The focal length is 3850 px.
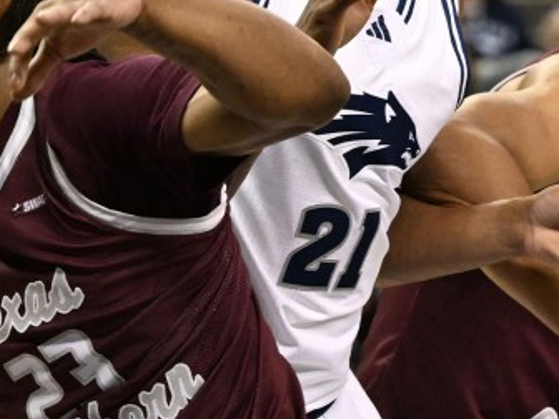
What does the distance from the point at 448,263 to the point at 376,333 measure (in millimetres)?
976

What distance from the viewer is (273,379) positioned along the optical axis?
6.30 meters

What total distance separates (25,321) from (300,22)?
0.70 meters

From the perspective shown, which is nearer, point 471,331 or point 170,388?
point 170,388

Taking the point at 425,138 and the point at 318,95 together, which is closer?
the point at 318,95

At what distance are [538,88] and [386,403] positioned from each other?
29.3 inches

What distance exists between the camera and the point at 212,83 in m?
5.32

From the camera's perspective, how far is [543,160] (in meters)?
7.01

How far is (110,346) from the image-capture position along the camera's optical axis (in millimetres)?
5987

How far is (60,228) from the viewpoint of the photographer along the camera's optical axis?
19.4 feet

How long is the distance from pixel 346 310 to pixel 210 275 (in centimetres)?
88

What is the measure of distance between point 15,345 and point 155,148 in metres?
0.59

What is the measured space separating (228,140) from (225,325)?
2.34 feet

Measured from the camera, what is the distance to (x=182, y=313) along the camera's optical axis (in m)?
6.01

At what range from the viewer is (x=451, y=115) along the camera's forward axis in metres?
7.06

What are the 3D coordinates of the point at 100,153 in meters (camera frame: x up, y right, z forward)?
(0.08, -0.27, 5.72)

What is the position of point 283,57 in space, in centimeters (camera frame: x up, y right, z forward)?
(21, 1, 533)

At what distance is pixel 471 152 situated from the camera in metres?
6.95

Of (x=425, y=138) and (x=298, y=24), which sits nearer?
(x=298, y=24)

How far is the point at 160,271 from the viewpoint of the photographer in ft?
19.5

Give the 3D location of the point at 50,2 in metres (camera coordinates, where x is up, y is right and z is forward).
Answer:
(0.27, -0.30, 5.10)
